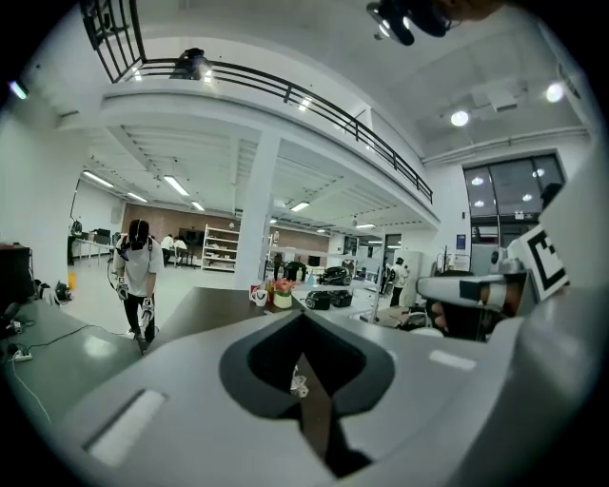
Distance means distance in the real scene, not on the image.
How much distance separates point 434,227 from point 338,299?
3964 mm

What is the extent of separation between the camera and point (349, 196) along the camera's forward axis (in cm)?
307.2

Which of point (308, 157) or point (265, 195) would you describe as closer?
point (265, 195)

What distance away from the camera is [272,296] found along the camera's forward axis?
36.66 inches

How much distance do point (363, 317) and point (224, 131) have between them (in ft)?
12.075

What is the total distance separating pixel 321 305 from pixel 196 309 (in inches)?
60.08

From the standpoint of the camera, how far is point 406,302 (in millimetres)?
3646

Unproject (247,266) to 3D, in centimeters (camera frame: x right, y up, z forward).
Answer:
(-45.5, -20.6, 119.6)

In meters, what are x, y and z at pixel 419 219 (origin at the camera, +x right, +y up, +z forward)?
(3.004, 0.607, 3.018)

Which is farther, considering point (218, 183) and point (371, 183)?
point (218, 183)

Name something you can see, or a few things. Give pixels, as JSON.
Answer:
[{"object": "clip", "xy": [298, 386]}, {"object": "person", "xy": [139, 275]}]

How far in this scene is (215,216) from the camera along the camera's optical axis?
4652 mm

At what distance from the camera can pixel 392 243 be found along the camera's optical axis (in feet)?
16.273

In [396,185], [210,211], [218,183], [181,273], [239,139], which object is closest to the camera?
[239,139]

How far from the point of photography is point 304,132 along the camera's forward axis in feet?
4.445

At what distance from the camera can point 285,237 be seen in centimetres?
530.7

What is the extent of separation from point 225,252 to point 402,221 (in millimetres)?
6192

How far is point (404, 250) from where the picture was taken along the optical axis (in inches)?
156.66
